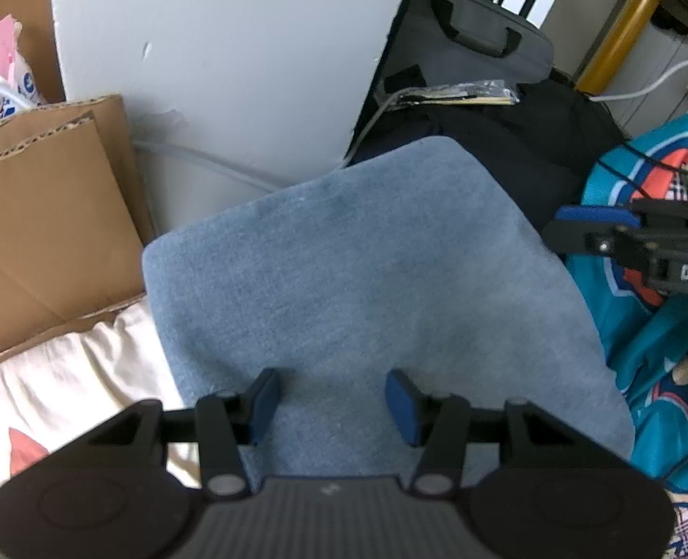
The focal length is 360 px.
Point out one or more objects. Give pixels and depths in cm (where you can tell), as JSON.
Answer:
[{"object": "teal patterned cloth", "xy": [658, 343]}, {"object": "grey case", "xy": [477, 32], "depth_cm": 33.9}, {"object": "cardboard box", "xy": [33, 209], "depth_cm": 13.2}, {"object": "folded light-blue denim garment", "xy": [371, 285]}, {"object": "cream cloth", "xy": [71, 380], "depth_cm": 20.9}, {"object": "grey pillar", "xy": [238, 65], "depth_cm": 17.4}]

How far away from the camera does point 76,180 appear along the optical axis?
13.7cm

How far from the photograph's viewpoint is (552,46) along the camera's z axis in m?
0.356

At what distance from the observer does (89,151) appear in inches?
4.99

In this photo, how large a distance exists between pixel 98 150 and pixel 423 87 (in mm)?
373

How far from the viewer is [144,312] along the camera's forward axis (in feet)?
0.825

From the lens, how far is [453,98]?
1.201 ft

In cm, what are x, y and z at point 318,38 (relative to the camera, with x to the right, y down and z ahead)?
(-1.4, -14.9, 18.1)

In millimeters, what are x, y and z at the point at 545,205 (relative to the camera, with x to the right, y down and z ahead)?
(170, -64, 259)

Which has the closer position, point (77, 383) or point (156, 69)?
point (156, 69)

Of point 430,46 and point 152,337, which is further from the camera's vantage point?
point 430,46

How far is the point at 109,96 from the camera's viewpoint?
0.131m

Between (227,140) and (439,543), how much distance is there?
0.239 metres

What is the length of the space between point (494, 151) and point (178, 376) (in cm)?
32.0

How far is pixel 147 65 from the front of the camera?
14.4 cm

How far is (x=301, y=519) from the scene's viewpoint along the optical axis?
0.048 metres

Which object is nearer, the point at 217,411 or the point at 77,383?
the point at 217,411

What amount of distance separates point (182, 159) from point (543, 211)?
0.916 feet
